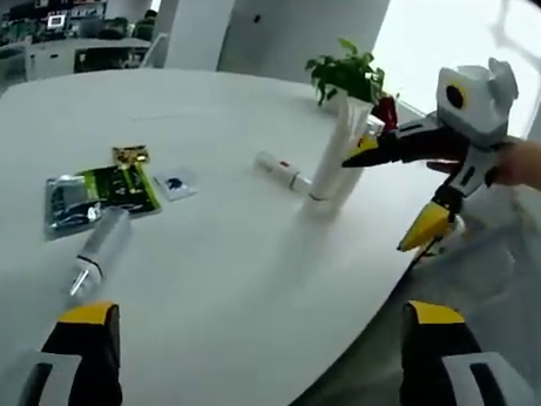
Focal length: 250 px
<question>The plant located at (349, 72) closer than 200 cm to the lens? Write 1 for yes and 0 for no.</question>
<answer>1</answer>
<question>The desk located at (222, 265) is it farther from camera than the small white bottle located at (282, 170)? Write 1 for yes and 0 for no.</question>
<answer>0</answer>
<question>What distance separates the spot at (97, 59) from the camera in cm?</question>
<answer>231.2 cm</answer>
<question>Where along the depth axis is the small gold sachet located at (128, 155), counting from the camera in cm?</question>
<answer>36.8 cm</answer>
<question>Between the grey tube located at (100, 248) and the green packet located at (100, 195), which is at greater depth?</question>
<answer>the green packet</answer>
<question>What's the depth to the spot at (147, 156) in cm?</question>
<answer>38.4 cm</answer>
